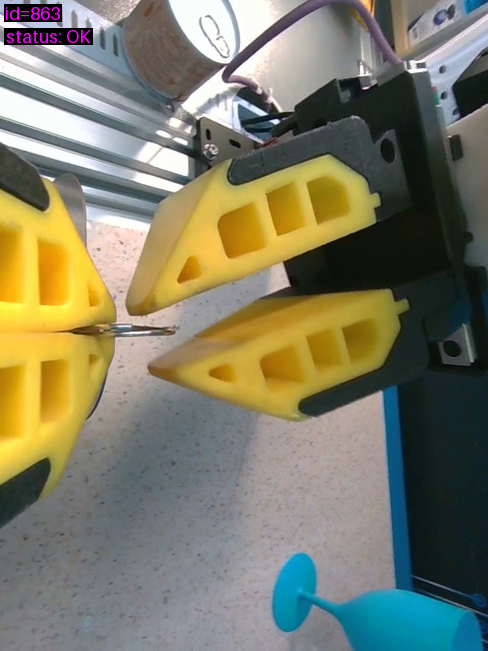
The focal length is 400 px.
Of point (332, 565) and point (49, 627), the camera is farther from point (332, 565).
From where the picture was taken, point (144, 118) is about 0.33 metres away.
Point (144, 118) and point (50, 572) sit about 0.34 metres from each other.
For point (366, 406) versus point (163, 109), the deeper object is point (366, 406).
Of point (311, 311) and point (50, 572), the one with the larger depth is point (50, 572).
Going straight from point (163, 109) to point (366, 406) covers 0.44 metres.
